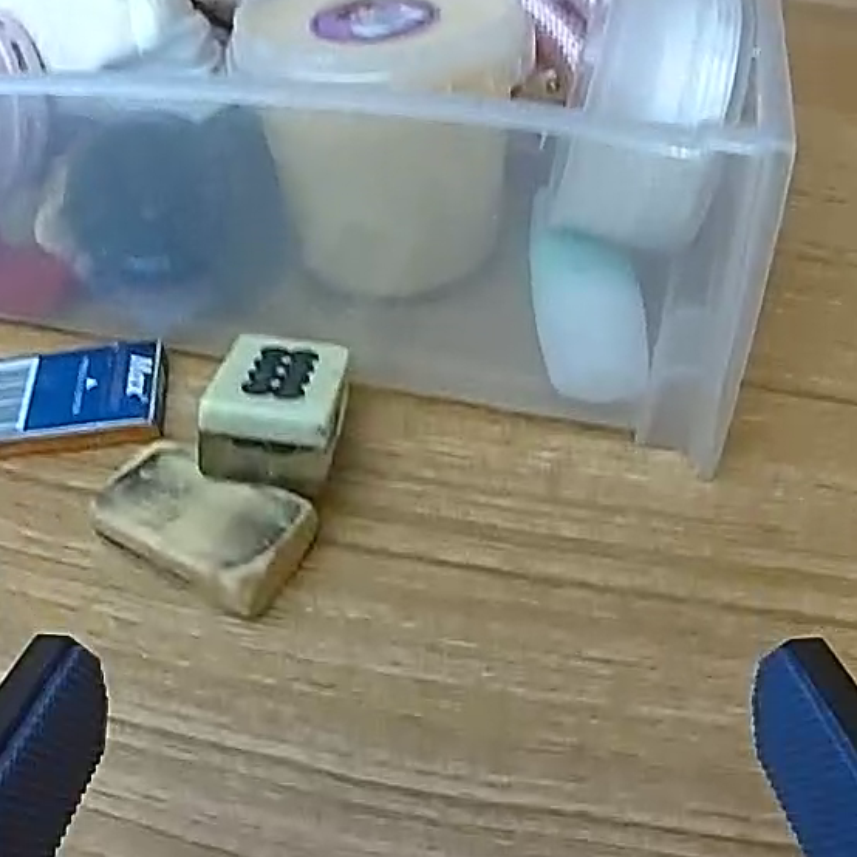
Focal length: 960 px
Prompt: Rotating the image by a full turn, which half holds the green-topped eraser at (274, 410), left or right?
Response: left

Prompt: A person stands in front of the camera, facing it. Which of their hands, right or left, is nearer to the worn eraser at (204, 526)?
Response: right

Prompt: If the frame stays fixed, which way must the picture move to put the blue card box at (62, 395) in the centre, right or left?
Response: right

